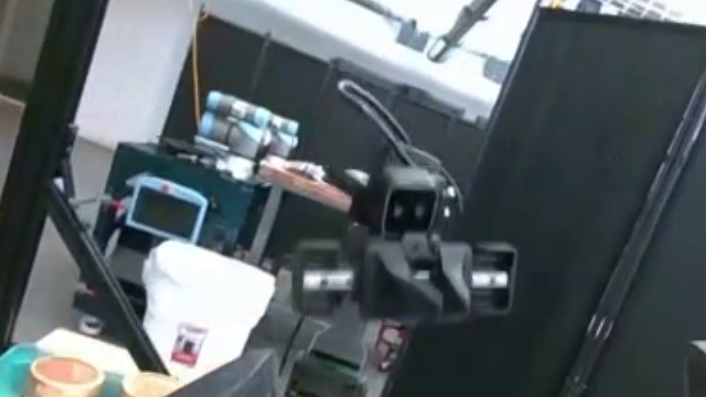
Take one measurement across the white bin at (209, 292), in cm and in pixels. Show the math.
True span ≈ 40.5 cm
Edges: (146, 287), (247, 337)
Apparent span = √((247 - 146)² + (337 - 287)²) = 113 px
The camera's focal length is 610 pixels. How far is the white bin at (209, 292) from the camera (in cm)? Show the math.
Depth = focal length · true span / apparent span = 610 · 40.5 / 113 = 218.6 cm
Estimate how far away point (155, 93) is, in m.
4.800
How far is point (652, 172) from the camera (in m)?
1.381
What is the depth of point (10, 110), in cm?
512.2
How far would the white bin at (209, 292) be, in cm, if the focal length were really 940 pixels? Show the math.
Depth = focal length · true span / apparent span = 940 · 40.5 / 113 = 336.9 cm
